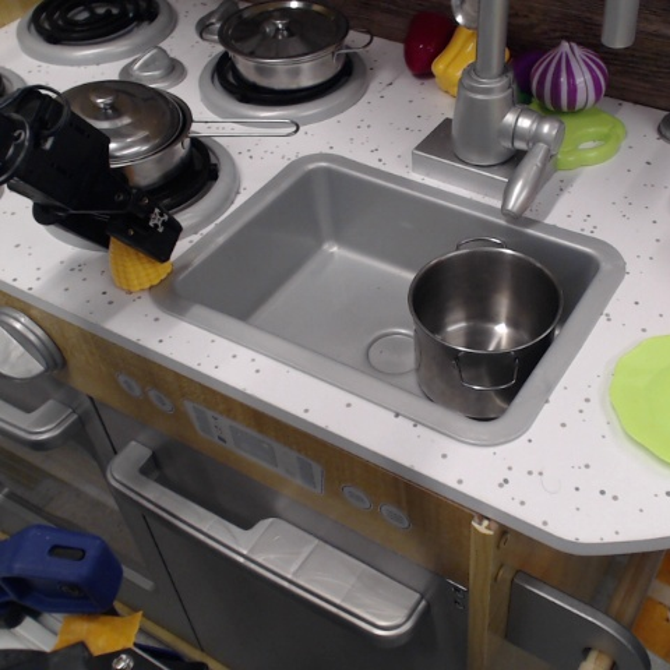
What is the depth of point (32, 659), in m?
0.207
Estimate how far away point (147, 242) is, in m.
0.485
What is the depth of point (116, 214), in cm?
47.0
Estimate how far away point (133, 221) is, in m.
0.473
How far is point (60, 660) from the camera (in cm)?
20.6
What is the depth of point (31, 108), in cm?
43.9
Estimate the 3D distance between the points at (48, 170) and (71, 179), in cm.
1.5
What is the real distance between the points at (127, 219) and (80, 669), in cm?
30.5
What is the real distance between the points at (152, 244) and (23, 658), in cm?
28.3
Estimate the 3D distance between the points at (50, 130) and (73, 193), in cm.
3.5
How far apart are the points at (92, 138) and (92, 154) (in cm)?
0.8
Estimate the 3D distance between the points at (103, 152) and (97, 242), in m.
0.076
